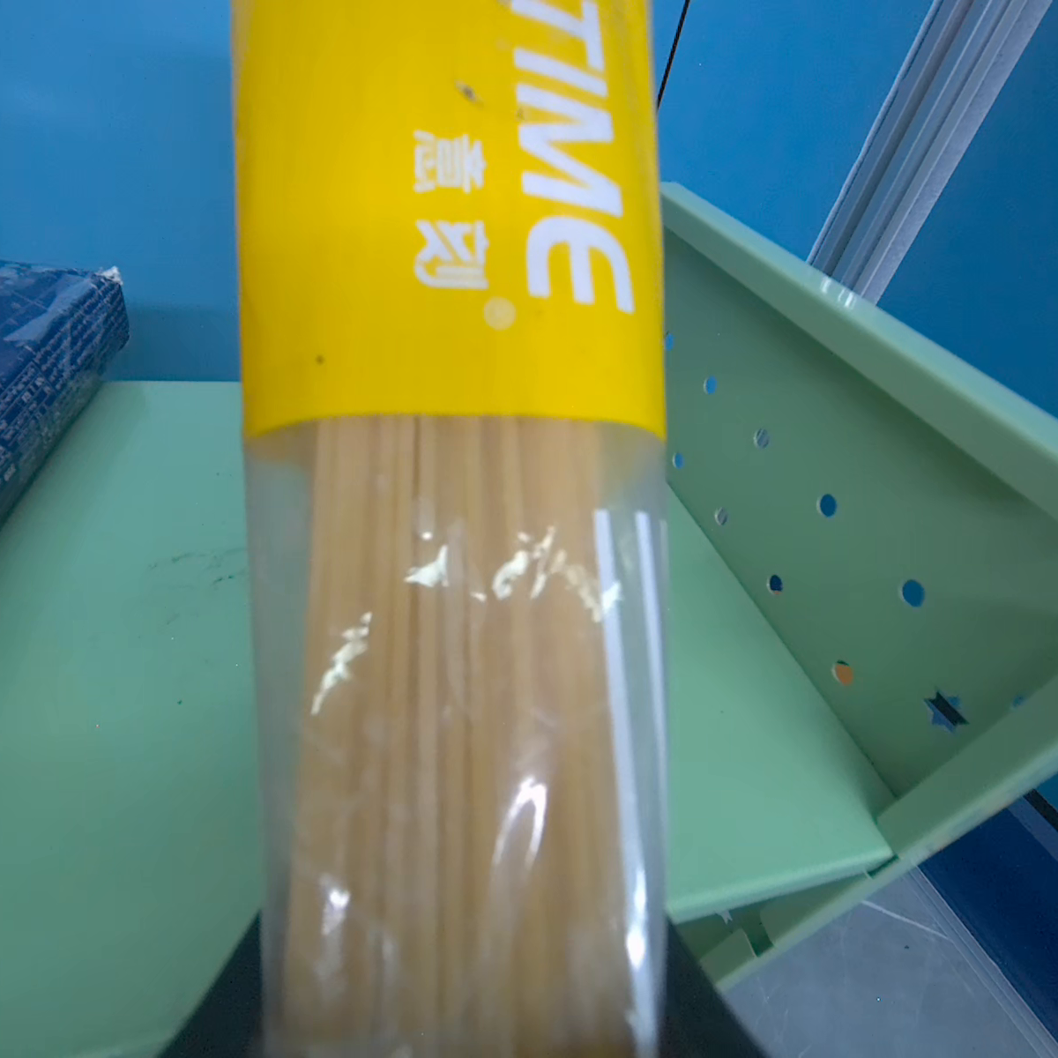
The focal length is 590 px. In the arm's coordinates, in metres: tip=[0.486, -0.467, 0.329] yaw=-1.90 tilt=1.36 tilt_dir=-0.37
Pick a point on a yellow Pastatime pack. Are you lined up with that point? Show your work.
Yellow Pastatime pack: pixel (450, 156)
Where the gripper would land if it went straight down: (428, 934)
Offset right in the picture: about -0.016 m (as if seen from straight overhead; perspective puts the point's pixel right of the landing spot)
Offset up in the picture: about 0.044 m
Picture right, in the arm's axes = (cos(yaw), sin(yaw)) = (cos(-1.90), sin(-1.90)) = (-0.323, -0.946)
Picture up, in the arm's axes = (-sin(yaw), cos(yaw)) = (0.946, -0.323)
Move = offset right * picture right + offset up * picture up = -0.016 * (-0.323, -0.946) + 0.044 * (0.946, -0.323) = (0.047, 0.001) m
New position = tip + move = (0.486, -0.467) + (0.047, 0.001) = (0.533, -0.466) m
Length of the move = sqrt(0.047^2 + 0.001^2) = 0.047 m
Lined up (within 0.02 m)? 0.047 >= 0.02, so no
